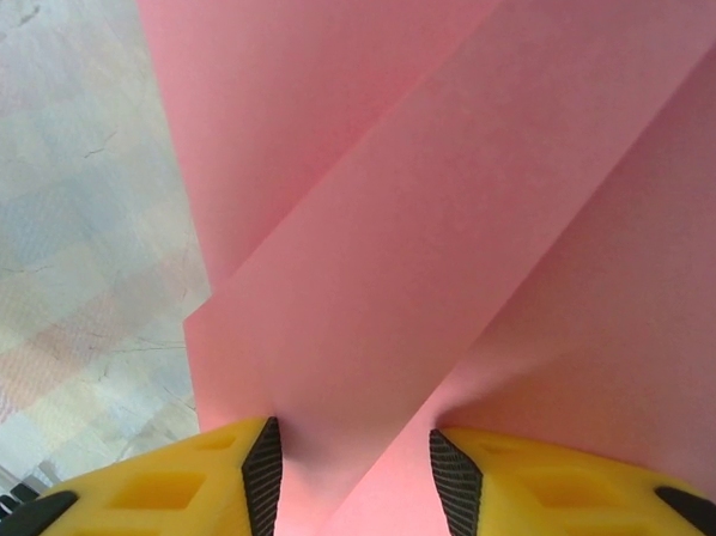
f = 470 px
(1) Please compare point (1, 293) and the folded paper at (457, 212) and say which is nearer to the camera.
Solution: The folded paper at (457, 212).
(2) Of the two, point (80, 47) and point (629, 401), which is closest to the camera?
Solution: Point (629, 401).
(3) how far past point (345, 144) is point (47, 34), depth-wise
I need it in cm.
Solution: 2.3 cm.
